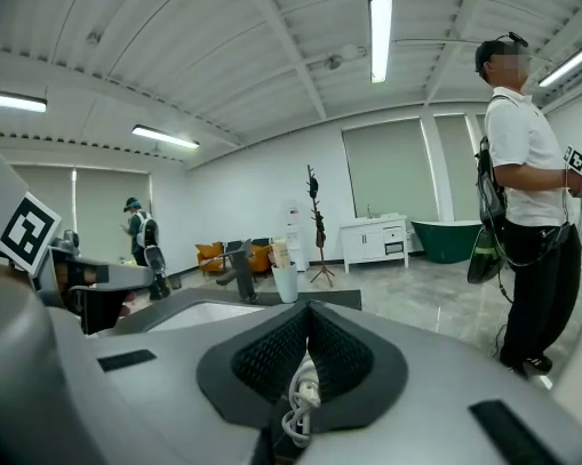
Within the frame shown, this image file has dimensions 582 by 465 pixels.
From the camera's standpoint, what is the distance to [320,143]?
9.622ft

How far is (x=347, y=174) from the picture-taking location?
9.380 feet

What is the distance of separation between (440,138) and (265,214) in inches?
145.73

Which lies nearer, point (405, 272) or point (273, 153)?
point (405, 272)

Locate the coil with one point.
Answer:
(302, 400)

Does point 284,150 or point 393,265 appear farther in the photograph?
point 284,150

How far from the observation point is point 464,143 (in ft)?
6.484

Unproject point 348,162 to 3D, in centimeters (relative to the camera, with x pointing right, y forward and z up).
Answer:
(102.4, 283.7, 125.8)

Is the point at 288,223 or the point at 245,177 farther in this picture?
the point at 245,177

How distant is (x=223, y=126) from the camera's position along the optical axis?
8.892ft

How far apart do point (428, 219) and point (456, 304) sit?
1904 mm

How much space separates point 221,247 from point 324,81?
3741 mm

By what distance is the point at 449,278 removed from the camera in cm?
156.0

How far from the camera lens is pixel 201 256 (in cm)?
347.1

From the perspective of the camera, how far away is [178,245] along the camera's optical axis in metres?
3.826

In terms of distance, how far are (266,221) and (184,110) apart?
2418 mm

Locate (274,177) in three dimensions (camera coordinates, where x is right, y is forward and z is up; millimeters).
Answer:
(-332, 3320, 1085)

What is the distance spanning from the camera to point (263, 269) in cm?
297.3
